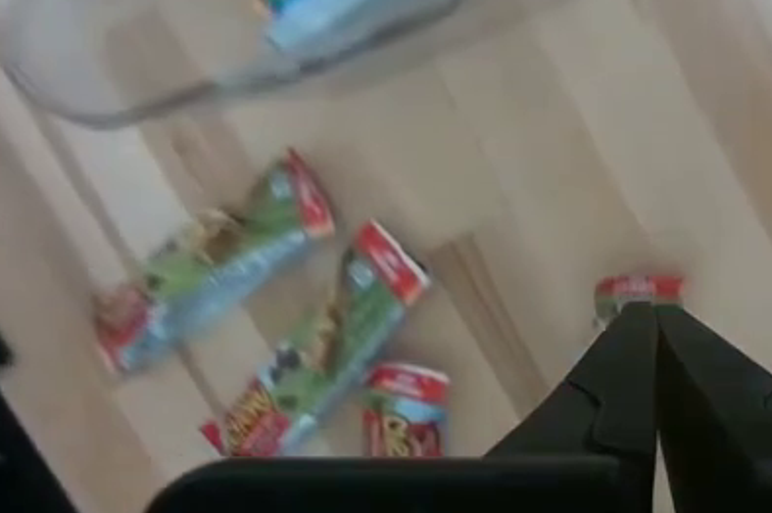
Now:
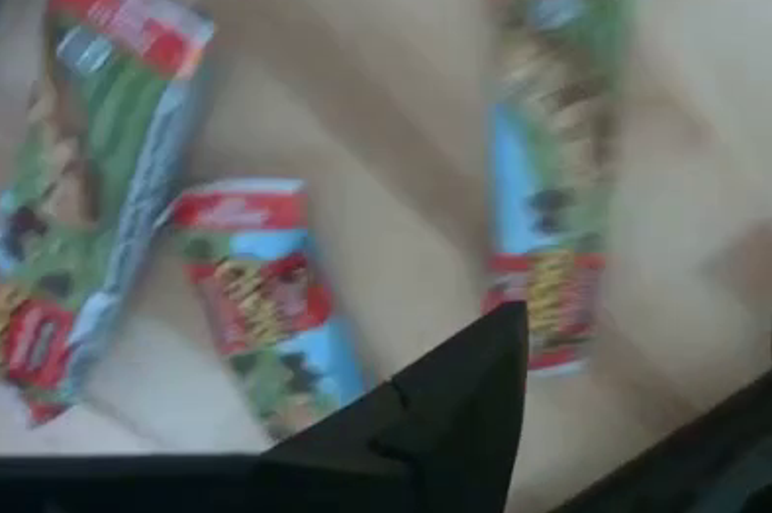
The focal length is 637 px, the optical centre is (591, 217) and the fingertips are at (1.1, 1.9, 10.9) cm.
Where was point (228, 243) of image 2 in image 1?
[394, 404]
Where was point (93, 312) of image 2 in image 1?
[300, 426]
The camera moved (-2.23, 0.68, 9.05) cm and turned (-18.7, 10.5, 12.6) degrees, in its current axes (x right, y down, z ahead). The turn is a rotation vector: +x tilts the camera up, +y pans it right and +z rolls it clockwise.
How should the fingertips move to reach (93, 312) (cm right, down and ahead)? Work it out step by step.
Match in image 1: (300, 426)
Lens distortion: small
Corrected for the turn = (300, 426) rotated by (18.7, -10.5, -12.6) degrees = (205, 294)
Disparity in x = 205 - 93 = 112 px
Pixels from centre = 205 - 591 = -386 px
Depth = (focal length * move right - pixels from centre * move ahead) / disparity = (637 * (-2.23) - (-386) * 9.05) / 112 = (-1420.51 - (-3493.3)) / 112 = 2072.79 / 112 = 18.5 cm
Right of the camera ≈ -14.7 cm
Down from the camera ≈ 2.8 cm
From the fingertips = (right, down, depth) - fingertips = (-14.7, 2.8, 18.5) - (1.1, 1.9, 10.9) = (-15.8, 0.9, 7.6) cm
Is that point where the fingertips would close? no
